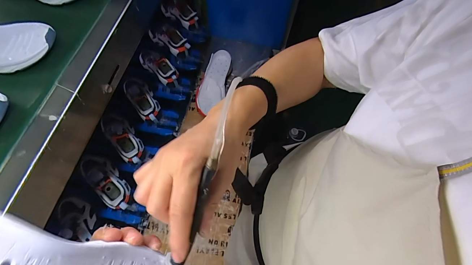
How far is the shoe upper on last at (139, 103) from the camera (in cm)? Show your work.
Edge pixels: (128, 78), (157, 121)
Actual span ≈ 16.2 cm
Span in the image = sqrt((157 - 128)^2 + (121 - 78)^2) = 52 px
Focal length ≈ 240 px
Distance = focal length * actual span / span in the image = 240 * 16.2 / 52 = 74.8 cm
